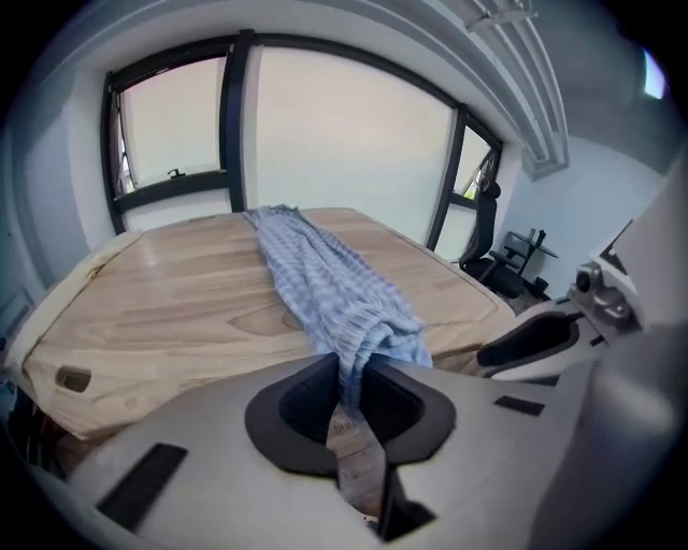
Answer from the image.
What distance separates the spot at pixel x=282, y=350 from the camera?
1. 6 cm
2. 14 cm
3. 9 cm
4. 23 cm
Answer:
2. 14 cm
How far does the spot at pixel x=225, y=245 lie from the point of view of this shot?
1. 107 cm
2. 195 cm
3. 59 cm
4. 32 cm
Answer:
4. 32 cm
Please tell me the depth of the spot at pixel x=208, y=355 as seen from the camera.
1. 12 cm
2. 20 cm
3. 7 cm
Answer:
1. 12 cm
distance camera the spot at pixel x=212, y=251
1. 30 cm
2. 14 cm
3. 63 cm
4. 7 cm
Answer:
1. 30 cm
Straight-line distance, the spot at pixel x=403, y=156 to the spot at pixel x=225, y=245?
1. 64 cm
2. 14 cm
3. 31 cm
4. 136 cm
Answer:
4. 136 cm
The spot at pixel x=212, y=251 from the spot at pixel x=470, y=156, distance?
1. 375 cm
2. 241 cm
Answer:
2. 241 cm
